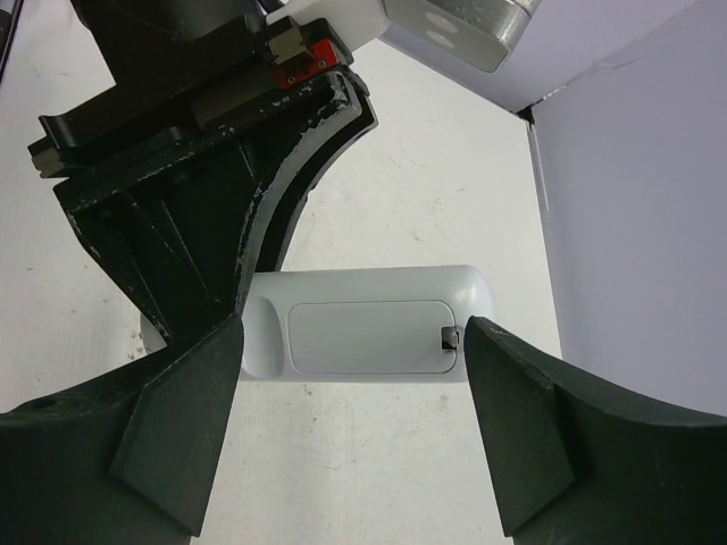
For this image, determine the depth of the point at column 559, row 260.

approx. 73.7cm

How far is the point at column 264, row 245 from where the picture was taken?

approx. 18.1cm

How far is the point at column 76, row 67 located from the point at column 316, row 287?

approx. 34.2cm

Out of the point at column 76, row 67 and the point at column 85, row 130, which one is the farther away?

the point at column 76, row 67

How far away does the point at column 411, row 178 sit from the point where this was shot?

approx. 57.2cm

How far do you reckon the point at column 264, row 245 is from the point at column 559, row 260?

approx. 66.6cm

